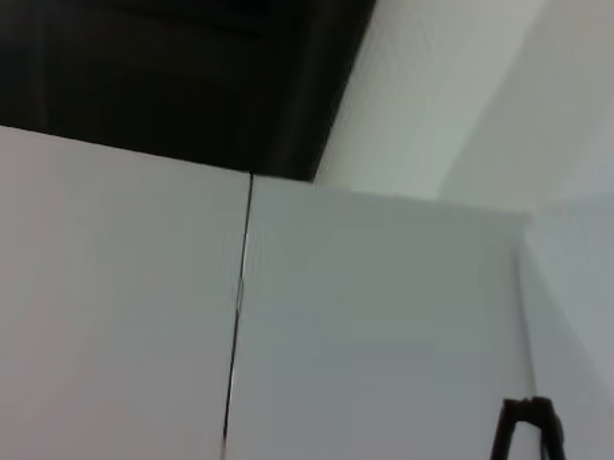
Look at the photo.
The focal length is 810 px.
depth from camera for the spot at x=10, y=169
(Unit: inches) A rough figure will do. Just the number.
37
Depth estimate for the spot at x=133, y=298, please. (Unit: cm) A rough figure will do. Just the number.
87
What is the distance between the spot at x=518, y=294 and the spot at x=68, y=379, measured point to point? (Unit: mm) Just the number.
521
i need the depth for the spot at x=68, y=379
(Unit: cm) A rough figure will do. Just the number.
82
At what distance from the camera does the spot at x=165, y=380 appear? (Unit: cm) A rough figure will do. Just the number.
83
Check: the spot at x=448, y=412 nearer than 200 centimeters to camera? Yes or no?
Yes
